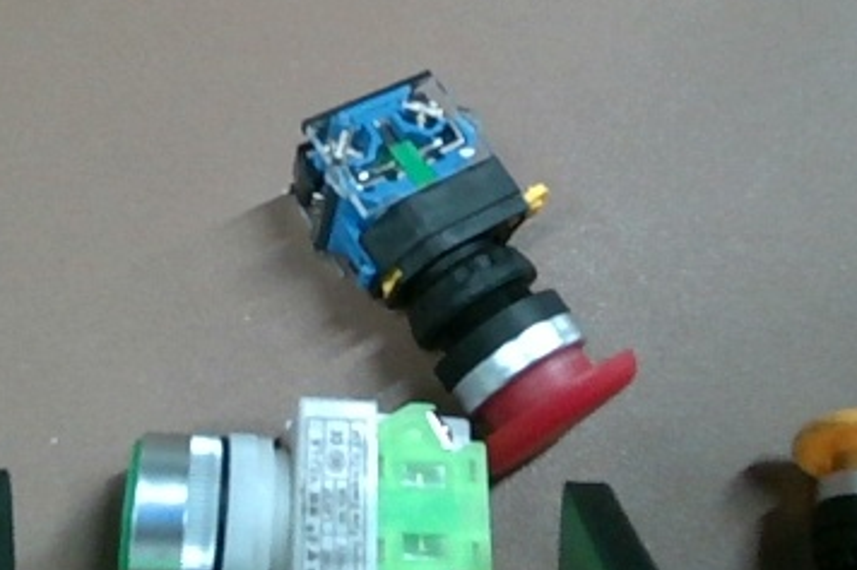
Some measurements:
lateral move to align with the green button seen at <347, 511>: 1 cm right.
